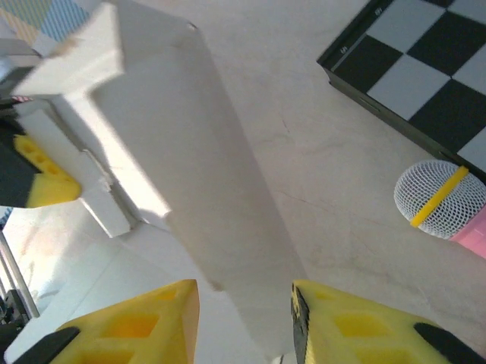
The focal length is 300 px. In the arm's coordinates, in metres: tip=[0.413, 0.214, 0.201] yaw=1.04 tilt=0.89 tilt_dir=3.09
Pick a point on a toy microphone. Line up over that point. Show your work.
Toy microphone: at (441, 200)
Spot straight below the gripper: (355, 282)
Gap right in the image ≈ 0.067 m
Gap up in the image ≈ 0.050 m
Image right, in the arm's axes = (cos(yaw), sin(yaw)) = (cos(1.04), sin(1.04)) = (0.506, 0.862)
Image up, in the arm's axes = (-sin(yaw), cos(yaw)) = (-0.862, 0.506)
Move = gap right × image right + gap up × image up = 0.067 × (0.506, 0.862) + 0.050 × (-0.862, 0.506) = (-0.009, 0.083) m
New position = tip + move = (0.413, 0.214) + (-0.009, 0.083) = (0.404, 0.297) m
Distance to move = √((-0.009)² + 0.083²) = 0.083 m
Lined up before moving (within 0.02 m)? 0.083 ≥ 0.02, so no
